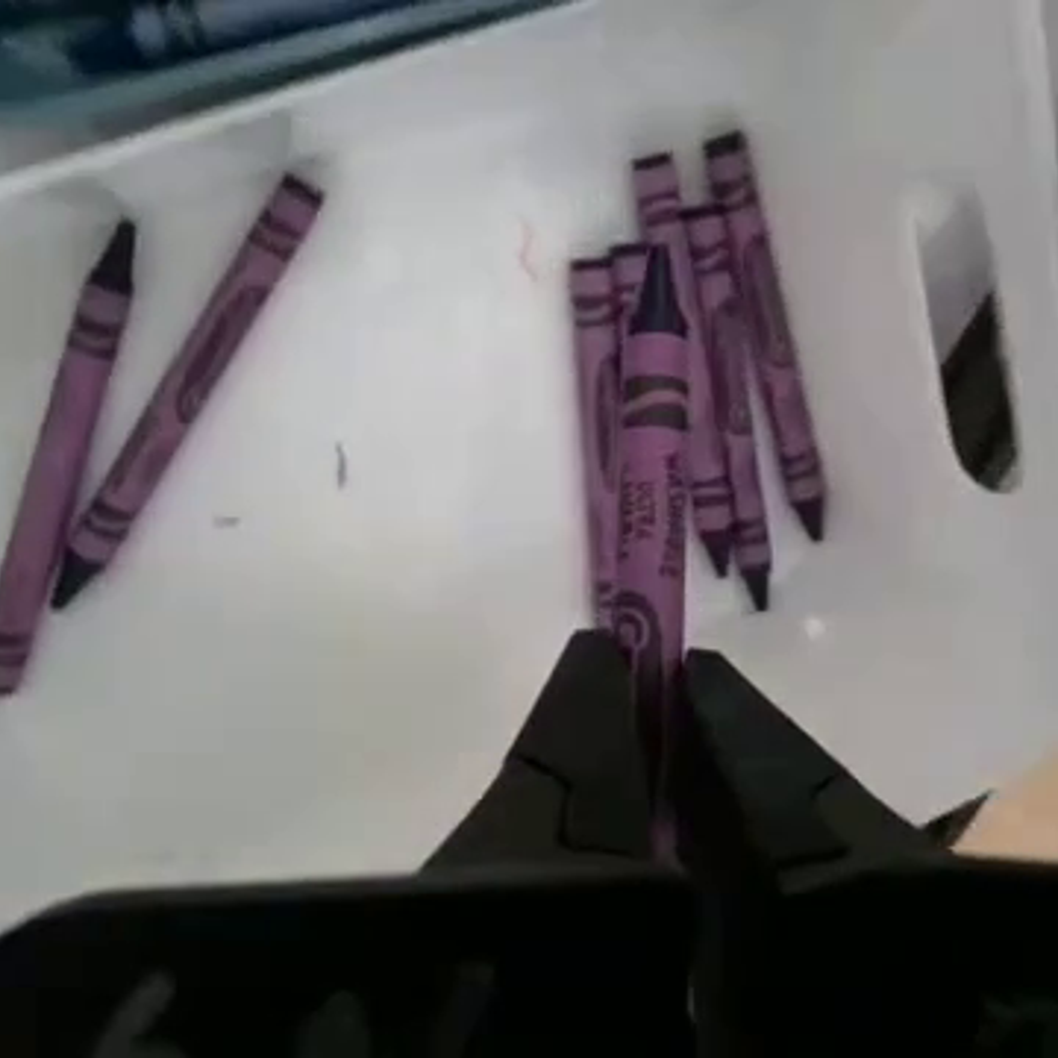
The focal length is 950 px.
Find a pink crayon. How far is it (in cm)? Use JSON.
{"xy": [733, 166], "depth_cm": 19.3}
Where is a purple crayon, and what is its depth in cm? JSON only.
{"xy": [289, 218], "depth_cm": 17.4}
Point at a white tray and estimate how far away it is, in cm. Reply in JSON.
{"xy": [254, 733], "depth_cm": 19.8}
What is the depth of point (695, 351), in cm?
20.0
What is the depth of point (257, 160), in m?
0.172
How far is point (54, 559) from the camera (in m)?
0.176
